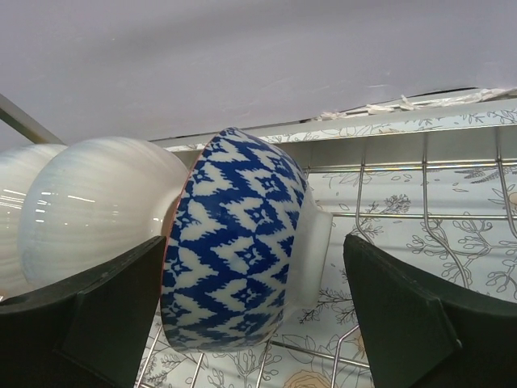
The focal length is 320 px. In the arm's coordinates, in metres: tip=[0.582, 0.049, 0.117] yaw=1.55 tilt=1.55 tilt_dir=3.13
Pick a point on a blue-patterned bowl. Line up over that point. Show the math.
Blue-patterned bowl: at (223, 301)
Going straight down, the gripper lands at: (255, 238)
Error right in the image ≈ -0.006 m
Error up in the image ≈ -0.034 m
Image right, in the arm's axes = (cos(yaw), sin(yaw)) = (cos(1.55), sin(1.55)) = (0.021, 1.000)
Image up, in the arm's axes = (-sin(yaw), cos(yaw)) = (-1.000, 0.021)
Move = error right × image right + error up × image up = -0.006 × (0.021, 1.000) + (-0.034) × (-1.000, 0.021) = (0.034, -0.007) m
Goal = tip + move = (0.582, 0.049) + (0.034, -0.007) = (0.616, 0.042) m
Length of the move = √(0.034² + (-0.007)²) = 0.035 m
Lined up before moving (within 0.02 m)? 0.035 ≥ 0.02, so no
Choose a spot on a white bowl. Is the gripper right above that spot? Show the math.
White bowl: at (105, 194)
Going straight down, the gripper lands at: (255, 238)
Error right in the image ≈ -0.065 m
Error up in the image ≈ 0.020 m
Image right, in the arm's axes = (cos(yaw), sin(yaw)) = (cos(1.55), sin(1.55)) = (0.021, 1.000)
Image up, in the arm's axes = (-sin(yaw), cos(yaw)) = (-1.000, 0.021)
Move = error right × image right + error up × image up = -0.065 × (0.021, 1.000) + 0.020 × (-1.000, 0.021) = (-0.021, -0.065) m
Goal = tip + move = (0.582, 0.049) + (-0.021, -0.065) = (0.561, -0.016) m
Length of the move = √((-0.021)² + (-0.065)²) = 0.068 m
Lined up (within 0.02 m)? 0.068 ≥ 0.02, so no
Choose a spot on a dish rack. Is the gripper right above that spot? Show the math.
Dish rack: at (481, 151)
Going straight down, the gripper lands at: (255, 238)
Error right in the image ≈ 0.120 m
Error up in the image ≈ 0.055 m
Image right, in the arm's axes = (cos(yaw), sin(yaw)) = (cos(1.55), sin(1.55)) = (0.021, 1.000)
Image up, in the arm's axes = (-sin(yaw), cos(yaw)) = (-1.000, 0.021)
Move = error right × image right + error up × image up = 0.120 × (0.021, 1.000) + 0.055 × (-1.000, 0.021) = (-0.052, 0.121) m
Goal = tip + move = (0.582, 0.049) + (-0.052, 0.121) = (0.530, 0.170) m
Length of the move = √((-0.052)² + 0.121²) = 0.132 m
Lined up (within 0.02 m)? 0.132 ≥ 0.02, so no
